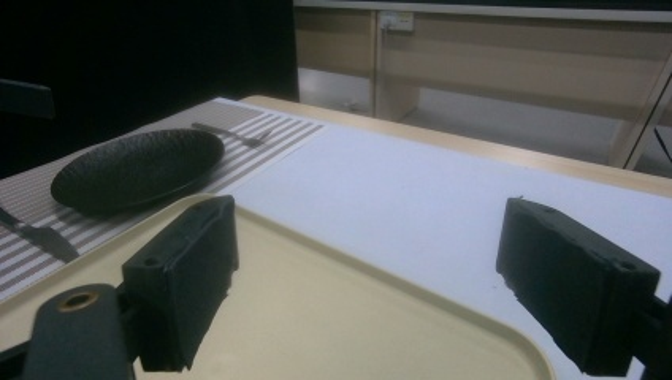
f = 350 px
less depth (the spot at pixel <227, 173> vs the spot at pixel <244, 220>): spot at pixel <244, 220>
true distance the spot at pixel <143, 76> to the spot at pixel <306, 95> (mm): 1600
measured depth of the spot at pixel <306, 95> (mm): 2191
line length the spot at pixel <51, 170> to the spot at pixel <300, 18> (mm): 1637
front-most of the spot at pixel <300, 18>, the spot at pixel <51, 170>: spot at pixel <51, 170>
depth at the spot at pixel <143, 76> (mm): 648
